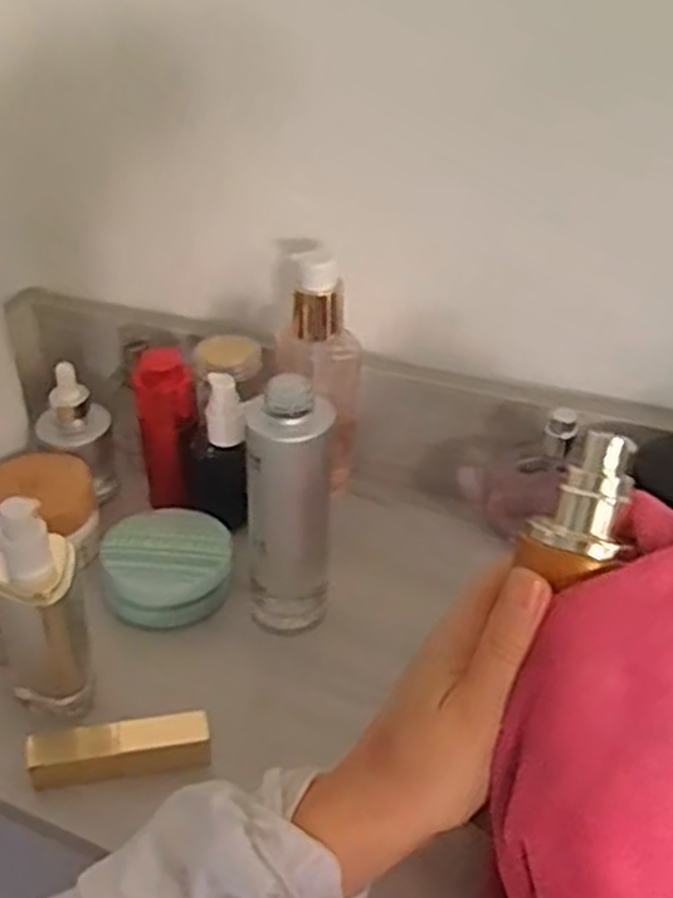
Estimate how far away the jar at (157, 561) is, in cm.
50.4
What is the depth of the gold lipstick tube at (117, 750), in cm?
42.4
